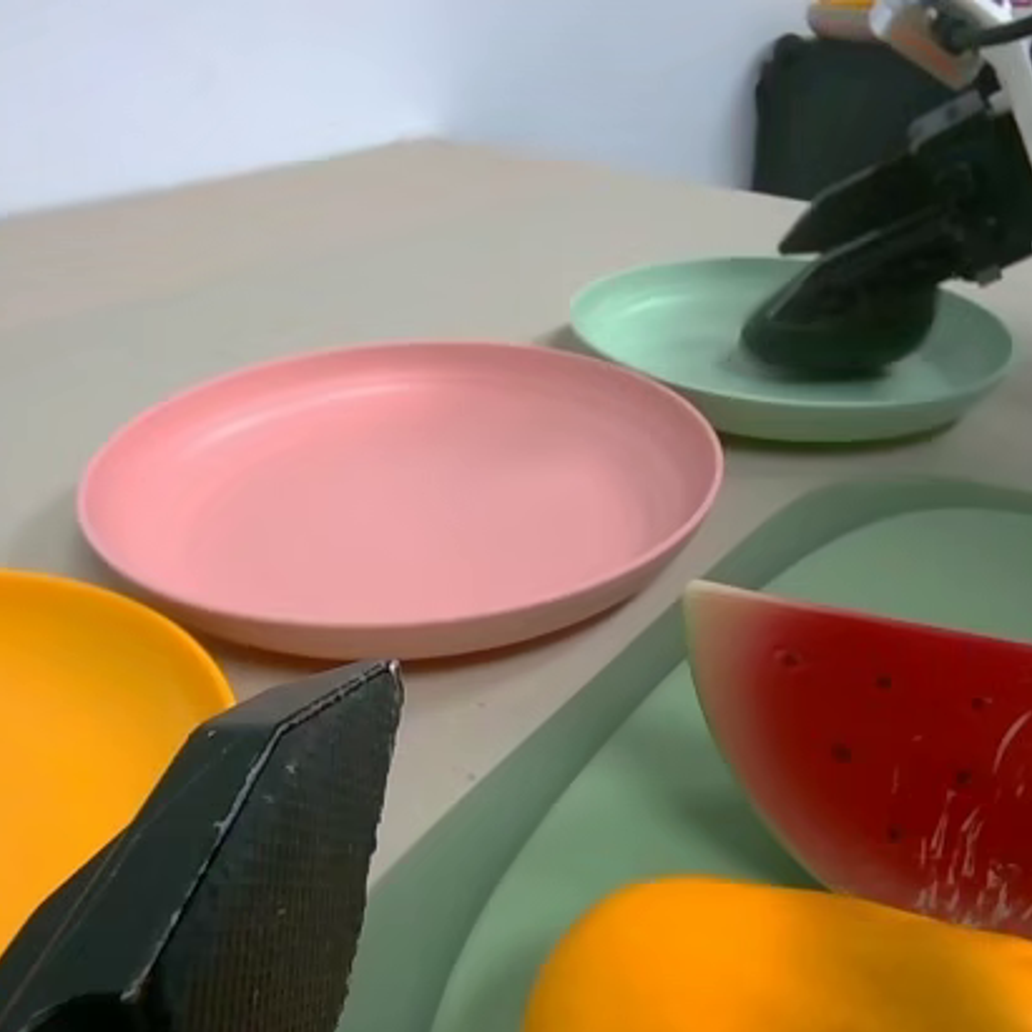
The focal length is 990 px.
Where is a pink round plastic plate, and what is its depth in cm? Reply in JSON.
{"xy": [390, 500], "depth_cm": 32.4}
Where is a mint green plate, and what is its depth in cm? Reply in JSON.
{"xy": [664, 320], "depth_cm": 47.6}
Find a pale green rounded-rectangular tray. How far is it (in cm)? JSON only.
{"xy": [445, 885], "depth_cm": 19.6}
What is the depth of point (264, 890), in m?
0.068
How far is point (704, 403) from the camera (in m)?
0.366
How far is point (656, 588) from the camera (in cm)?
29.3
